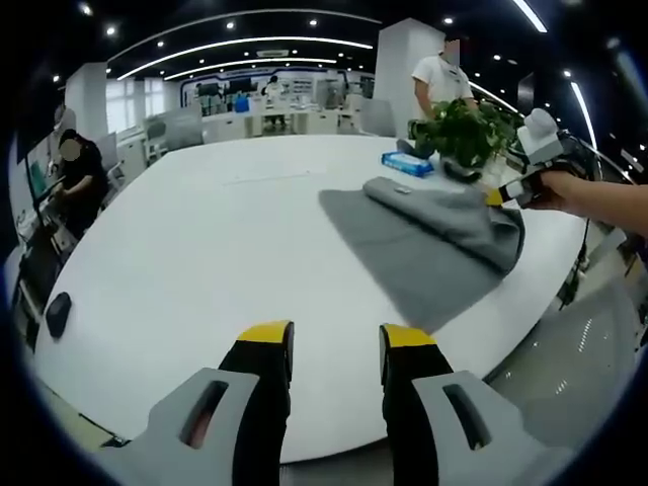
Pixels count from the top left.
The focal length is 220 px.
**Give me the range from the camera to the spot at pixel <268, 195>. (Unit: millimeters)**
453 mm.

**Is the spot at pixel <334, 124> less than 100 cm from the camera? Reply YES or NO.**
NO.

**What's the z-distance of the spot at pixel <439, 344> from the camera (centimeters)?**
19.9 cm.

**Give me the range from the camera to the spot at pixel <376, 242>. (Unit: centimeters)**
34.5 cm.

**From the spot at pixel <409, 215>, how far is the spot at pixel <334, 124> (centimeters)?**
260.2 cm.

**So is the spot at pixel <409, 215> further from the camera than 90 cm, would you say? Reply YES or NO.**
NO.

